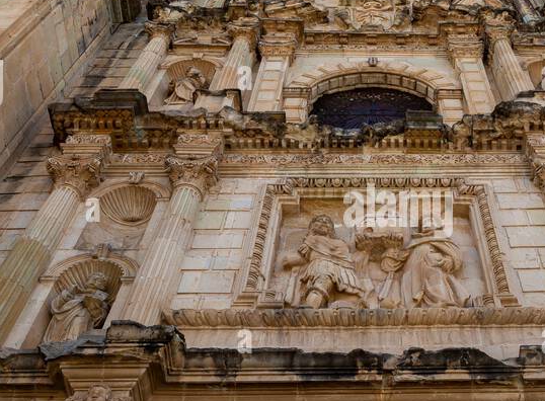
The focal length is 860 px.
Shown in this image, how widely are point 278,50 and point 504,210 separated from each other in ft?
24.6

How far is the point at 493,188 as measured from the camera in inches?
468

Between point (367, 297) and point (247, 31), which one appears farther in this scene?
point (247, 31)

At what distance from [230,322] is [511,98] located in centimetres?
780

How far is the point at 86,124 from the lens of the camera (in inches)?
526

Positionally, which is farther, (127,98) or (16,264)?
(127,98)

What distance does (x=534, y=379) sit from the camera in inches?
310

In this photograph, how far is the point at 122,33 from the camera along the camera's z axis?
62.9ft

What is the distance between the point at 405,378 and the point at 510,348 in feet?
5.17

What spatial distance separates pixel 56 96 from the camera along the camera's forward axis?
1565 centimetres

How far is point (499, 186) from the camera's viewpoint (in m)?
12.0

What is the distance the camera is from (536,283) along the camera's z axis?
989 centimetres

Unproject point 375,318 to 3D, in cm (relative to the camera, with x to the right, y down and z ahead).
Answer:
(113, 130, 935)

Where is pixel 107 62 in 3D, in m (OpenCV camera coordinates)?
(-3.16, -2.68, 17.70)

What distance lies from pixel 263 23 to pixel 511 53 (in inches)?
201

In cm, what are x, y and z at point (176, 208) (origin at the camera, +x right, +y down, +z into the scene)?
(-122, 11, 1151)

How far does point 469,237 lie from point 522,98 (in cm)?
386

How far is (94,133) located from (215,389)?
238 inches

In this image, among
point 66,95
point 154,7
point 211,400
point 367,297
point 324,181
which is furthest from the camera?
point 154,7

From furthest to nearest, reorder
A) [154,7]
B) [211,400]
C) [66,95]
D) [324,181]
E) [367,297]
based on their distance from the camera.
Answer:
1. [154,7]
2. [66,95]
3. [324,181]
4. [367,297]
5. [211,400]

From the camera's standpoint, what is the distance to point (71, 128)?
13366 mm

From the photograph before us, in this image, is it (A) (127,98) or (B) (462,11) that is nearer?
(A) (127,98)

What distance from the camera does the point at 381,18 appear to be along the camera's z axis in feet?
65.3
